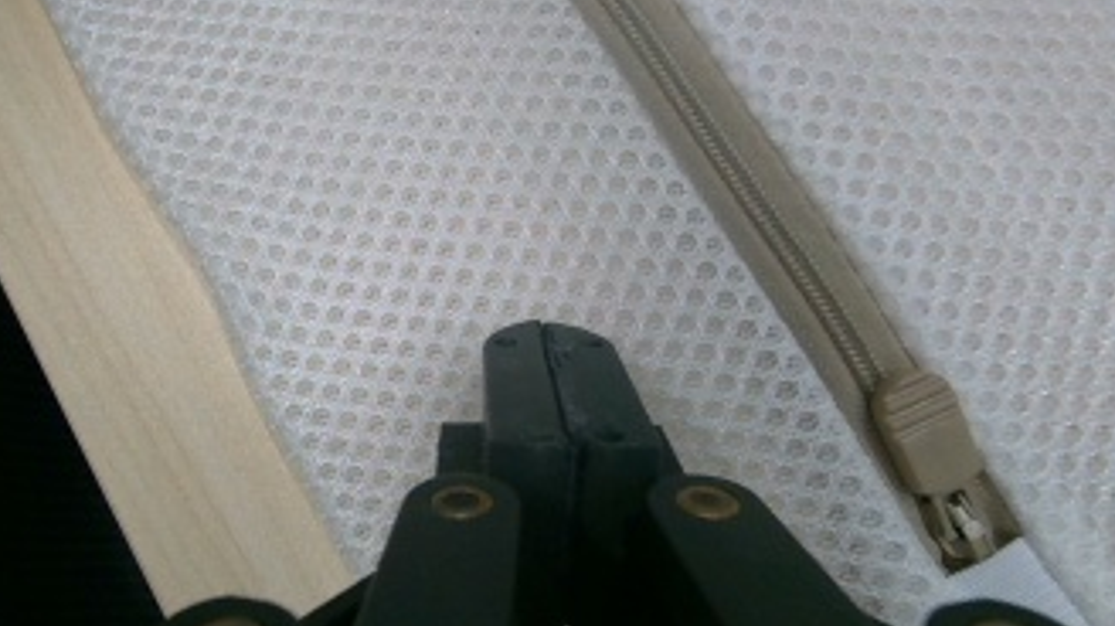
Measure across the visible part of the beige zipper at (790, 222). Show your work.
Physical size ≈ 1.3 cm
Opposite edges: (743, 254), (817, 205)
Size in pixels = √((817 - 743)² + (254 - 205)²) = 89 px
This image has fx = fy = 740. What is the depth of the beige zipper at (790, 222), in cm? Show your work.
Distance = focal length × physical size / size in pixels = 740 × 1.3 / 89 = 10.8 cm
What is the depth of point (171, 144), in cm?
12.2
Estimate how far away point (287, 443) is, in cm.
11.3
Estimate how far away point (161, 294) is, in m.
0.119
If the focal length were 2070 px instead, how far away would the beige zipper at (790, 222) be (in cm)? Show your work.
Distance = focal length × physical size / size in pixels = 2070 × 1.3 / 89 = 30.2 cm
